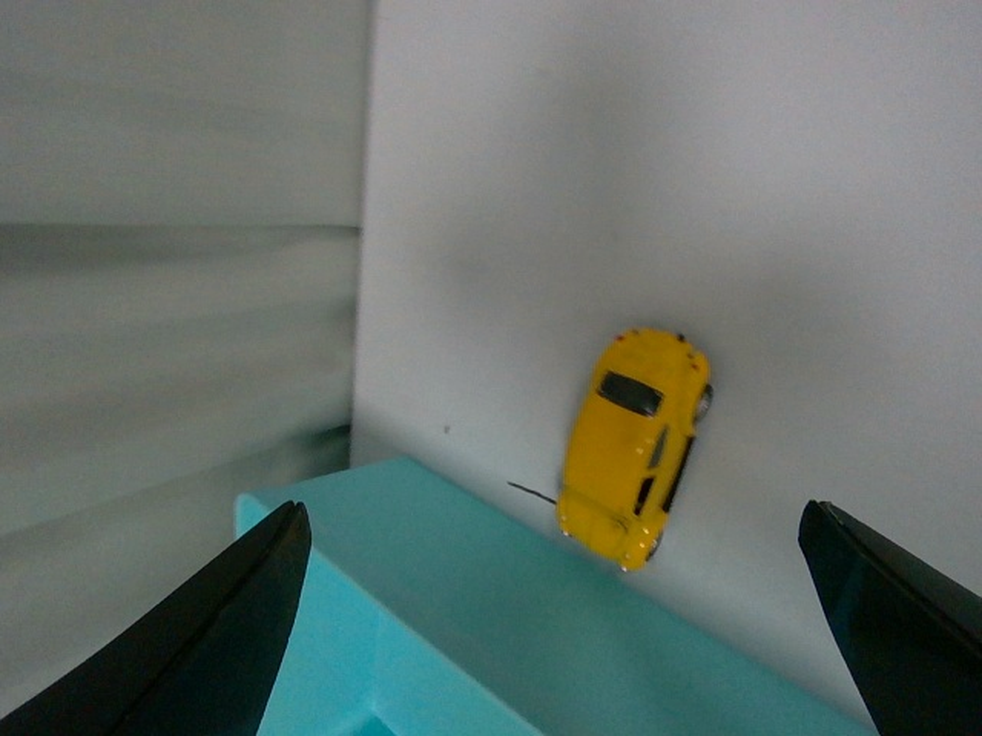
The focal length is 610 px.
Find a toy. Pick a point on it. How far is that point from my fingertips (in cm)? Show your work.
Where the fingertips would meet: at (544, 505), depth: about 10.2 cm
Toy: at (632, 445), depth: about 23.7 cm
Ahead = object depth - fingertip depth = 23.7 - 10.2 = 13.5 cm
Right of the fingertips: about 4.6 cm
Down from the fingertips: about 0.5 cm
Total distance = sqrt(ahead^2 + right^2 + down^2) = sqrt(13.5^2 + 4.6^2 + 0.5^2) = 14.3 cm
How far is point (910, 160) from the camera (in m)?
0.200
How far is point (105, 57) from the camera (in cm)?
22.6
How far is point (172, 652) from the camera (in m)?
0.066
